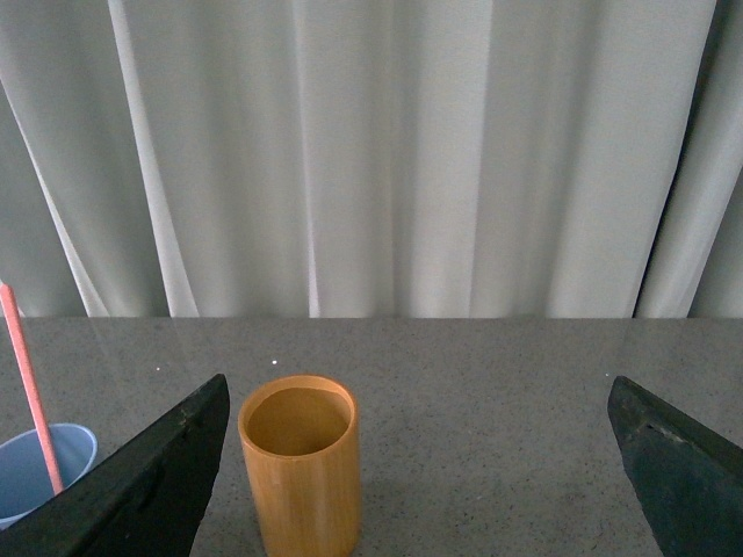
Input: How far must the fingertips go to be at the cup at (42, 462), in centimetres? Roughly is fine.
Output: 37
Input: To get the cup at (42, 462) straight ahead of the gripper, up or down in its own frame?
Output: down
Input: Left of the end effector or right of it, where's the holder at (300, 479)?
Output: left
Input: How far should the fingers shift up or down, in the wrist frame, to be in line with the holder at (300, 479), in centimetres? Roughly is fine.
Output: 18 down
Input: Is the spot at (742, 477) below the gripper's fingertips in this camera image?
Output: yes
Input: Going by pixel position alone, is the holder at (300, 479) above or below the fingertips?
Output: below
